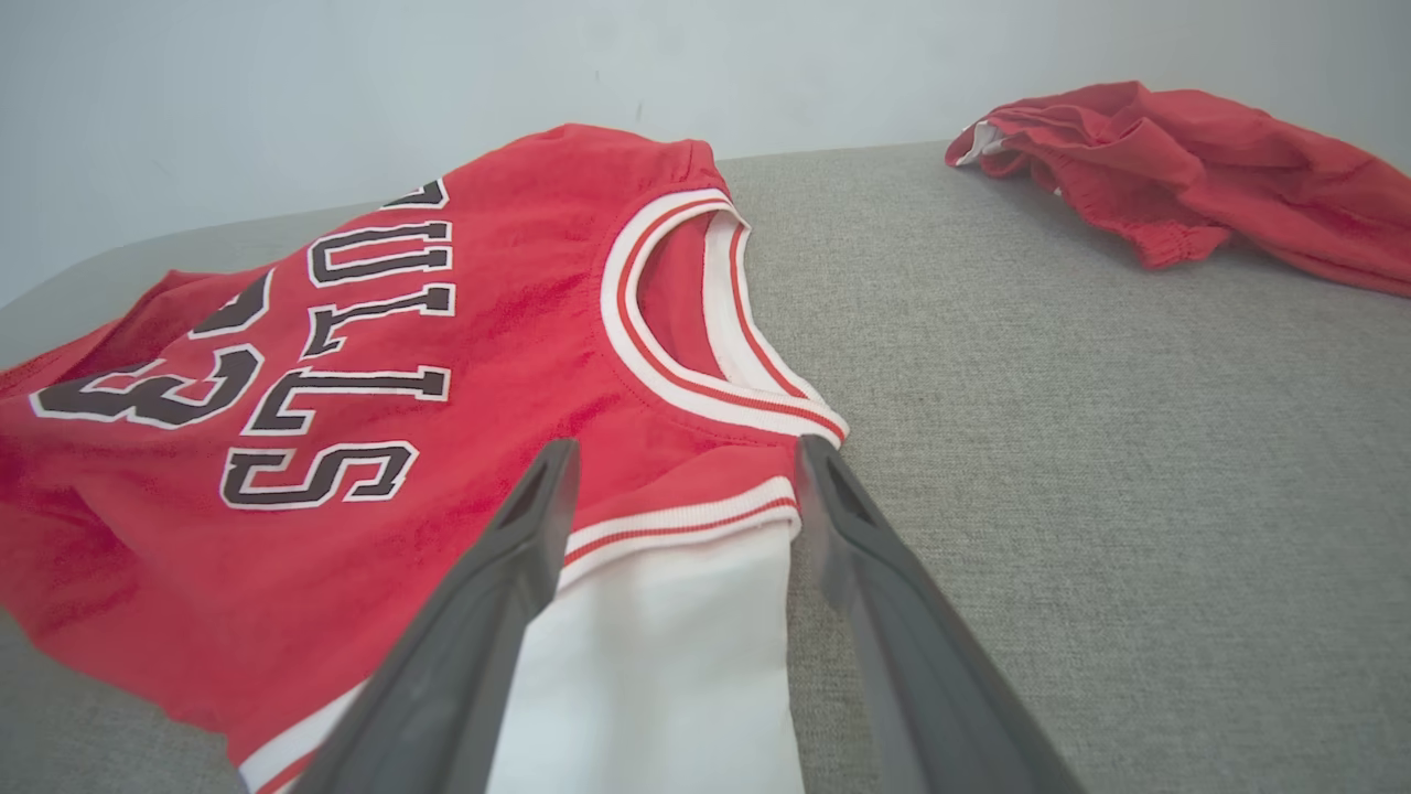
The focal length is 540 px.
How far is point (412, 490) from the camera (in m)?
0.18
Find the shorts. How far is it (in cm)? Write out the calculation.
Location: (1191, 176)
Edges: (1172, 264), (1197, 91)
Apparent size = √((1197 - 1172)² + (264 - 91)²) = 175 px
Actual size ≈ 7.0 cm
Depth = focal length × actual size / apparent size = 540 × 7.0 / 175 = 21.6 cm
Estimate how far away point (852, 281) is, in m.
0.24
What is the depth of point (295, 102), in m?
0.54
